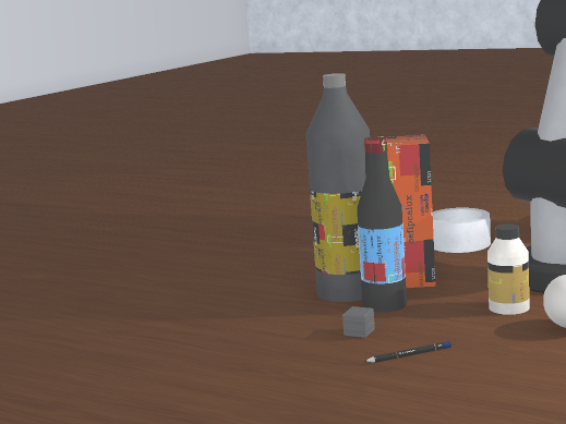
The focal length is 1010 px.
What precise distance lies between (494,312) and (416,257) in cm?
15.6

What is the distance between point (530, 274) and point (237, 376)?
17.85 inches

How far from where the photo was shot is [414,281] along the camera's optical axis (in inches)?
56.79

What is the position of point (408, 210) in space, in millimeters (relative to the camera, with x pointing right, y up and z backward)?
(176, 2, -1418)

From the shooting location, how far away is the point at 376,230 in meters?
1.331

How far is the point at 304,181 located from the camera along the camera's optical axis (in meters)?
2.194

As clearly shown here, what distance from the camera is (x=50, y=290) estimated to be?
1.567 metres

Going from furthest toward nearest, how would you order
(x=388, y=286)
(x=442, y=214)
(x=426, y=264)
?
(x=442, y=214), (x=426, y=264), (x=388, y=286)

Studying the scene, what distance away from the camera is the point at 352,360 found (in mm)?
1205

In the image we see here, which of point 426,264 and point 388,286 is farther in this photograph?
point 426,264

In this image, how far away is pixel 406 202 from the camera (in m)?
1.415

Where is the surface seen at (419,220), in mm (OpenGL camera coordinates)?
(191, -12, -1420)

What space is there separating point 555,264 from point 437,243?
10.14 inches

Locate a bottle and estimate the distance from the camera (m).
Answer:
(336, 190), 1.371 m

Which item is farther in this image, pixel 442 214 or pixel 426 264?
pixel 442 214

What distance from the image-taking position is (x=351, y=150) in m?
1.360

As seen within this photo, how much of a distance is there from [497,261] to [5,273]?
0.827m

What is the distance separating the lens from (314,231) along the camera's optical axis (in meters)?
1.415
